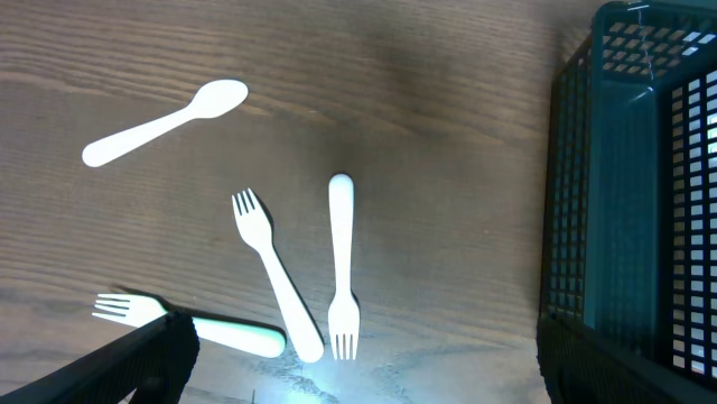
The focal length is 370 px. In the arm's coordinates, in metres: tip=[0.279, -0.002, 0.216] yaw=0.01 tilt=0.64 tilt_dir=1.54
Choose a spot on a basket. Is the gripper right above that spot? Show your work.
Basket: at (631, 233)
Where the gripper would land: (351, 287)
Error right in the picture ≈ 0.252 m
Error up in the picture ≈ 0.048 m
Picture right, in the arm's axes = (cos(yaw), sin(yaw)) = (cos(0.01), sin(0.01)) = (1.000, 0.010)
Picture up, in the arm's axes = (-sin(yaw), cos(yaw)) = (-0.010, 1.000)
Move = error right × picture right + error up × picture up = 0.252 × (1.000, 0.010) + 0.048 × (-0.010, 1.000) = (0.252, 0.051) m
Target = tip + move = (0.279, -0.002) + (0.252, 0.051) = (0.531, 0.049) m
Length of the move = √(0.252² + 0.051²) = 0.257 m
Lined up (within 0.02 m)? 0.257 ≥ 0.02, so no
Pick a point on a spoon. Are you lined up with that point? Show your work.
Spoon: at (220, 95)
Where the gripper would land: (351, 287)
Error right in the picture ≈ -0.125 m
Error up in the picture ≈ 0.174 m
Picture right, in the arm's axes = (cos(yaw), sin(yaw)) = (cos(0.01), sin(0.01)) = (1.000, 0.010)
Picture up, in the arm's axes = (-sin(yaw), cos(yaw)) = (-0.010, 1.000)
Move = error right × picture right + error up × picture up = -0.125 × (1.000, 0.010) + 0.174 × (-0.010, 1.000) = (-0.127, 0.173) m
Target = tip + move = (0.279, -0.002) + (-0.127, 0.173) = (0.152, 0.171) m
Length of the move = √((-0.127)² + 0.173²) = 0.215 m
Lined up (within 0.02 m)? 0.215 ≥ 0.02, so no
